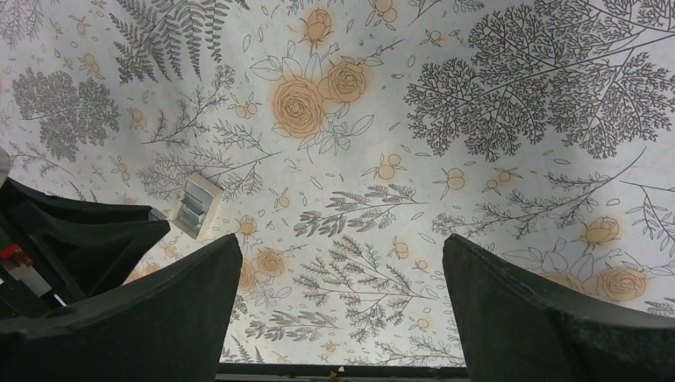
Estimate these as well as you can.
more distant of the surface at 250,15 / the surface at 273,286: the surface at 273,286
measured depth of the surface at 628,95: 20 cm
the surface at 452,92 to the surface at 250,15 dist: 15 cm
the surface at 292,356 observed depth: 37 cm
